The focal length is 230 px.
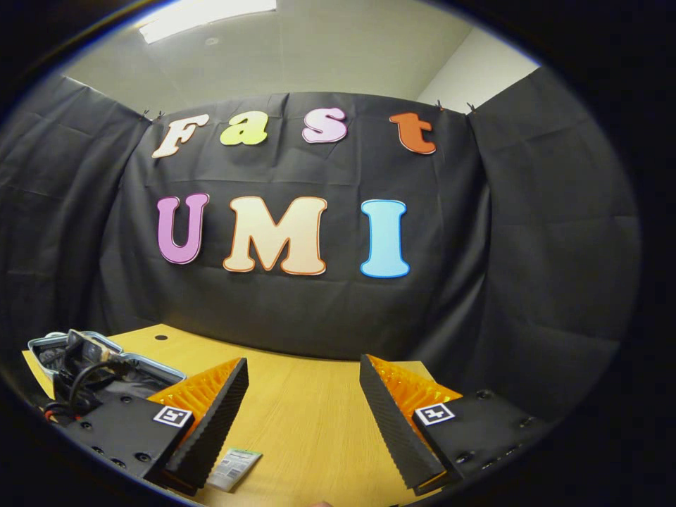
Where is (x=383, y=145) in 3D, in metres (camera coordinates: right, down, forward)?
(0.206, -0.513, 0.832)

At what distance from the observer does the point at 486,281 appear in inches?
31.69

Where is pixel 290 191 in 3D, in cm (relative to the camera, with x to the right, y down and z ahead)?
(-17.2, -26.4, 79.6)

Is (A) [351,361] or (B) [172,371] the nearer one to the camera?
(B) [172,371]

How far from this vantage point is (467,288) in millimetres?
807

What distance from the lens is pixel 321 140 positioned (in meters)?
0.833

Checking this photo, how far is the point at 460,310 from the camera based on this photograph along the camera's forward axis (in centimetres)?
80.6

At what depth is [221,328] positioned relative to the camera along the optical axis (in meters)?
0.739

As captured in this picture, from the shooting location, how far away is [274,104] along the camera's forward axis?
837 millimetres

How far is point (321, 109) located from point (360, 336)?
111.7cm

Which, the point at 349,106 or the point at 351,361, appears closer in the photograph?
the point at 351,361

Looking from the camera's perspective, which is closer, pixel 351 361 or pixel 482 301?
pixel 351 361

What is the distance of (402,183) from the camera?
0.818 meters

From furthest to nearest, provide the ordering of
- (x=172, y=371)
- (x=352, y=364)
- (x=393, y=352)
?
(x=393, y=352), (x=352, y=364), (x=172, y=371)

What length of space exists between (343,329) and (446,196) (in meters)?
0.710

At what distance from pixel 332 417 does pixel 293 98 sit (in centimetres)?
139.3

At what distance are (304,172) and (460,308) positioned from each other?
88.0 centimetres

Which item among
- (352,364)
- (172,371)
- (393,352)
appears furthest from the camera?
(393,352)

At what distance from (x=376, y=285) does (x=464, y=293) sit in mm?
396

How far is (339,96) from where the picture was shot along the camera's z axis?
857 mm

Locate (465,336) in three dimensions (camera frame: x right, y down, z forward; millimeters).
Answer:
(569, 393, 802)

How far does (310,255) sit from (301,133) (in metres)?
0.600

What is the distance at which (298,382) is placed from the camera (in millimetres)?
531
